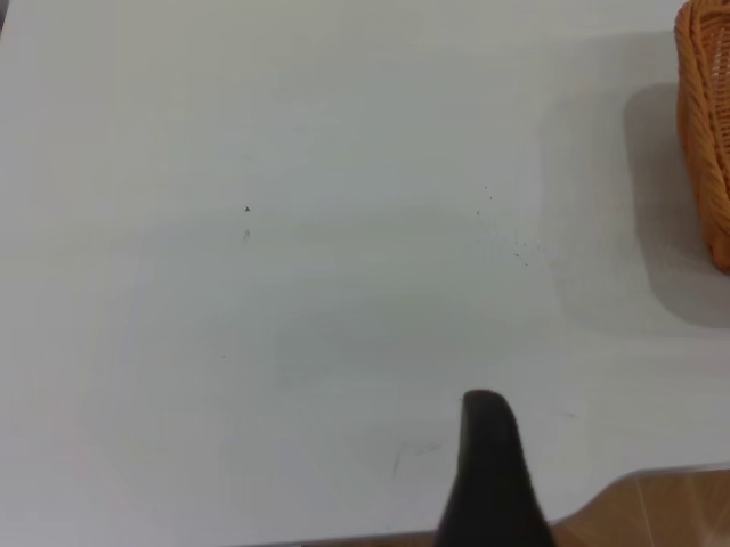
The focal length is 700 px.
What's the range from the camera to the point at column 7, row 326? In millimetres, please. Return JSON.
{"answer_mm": 438}
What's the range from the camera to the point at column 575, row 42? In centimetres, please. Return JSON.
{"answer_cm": 56.5}
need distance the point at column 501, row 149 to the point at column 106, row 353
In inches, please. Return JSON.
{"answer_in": 11.8}
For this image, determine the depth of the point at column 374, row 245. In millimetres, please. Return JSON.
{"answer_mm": 464}
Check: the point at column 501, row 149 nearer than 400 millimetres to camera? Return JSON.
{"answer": false}
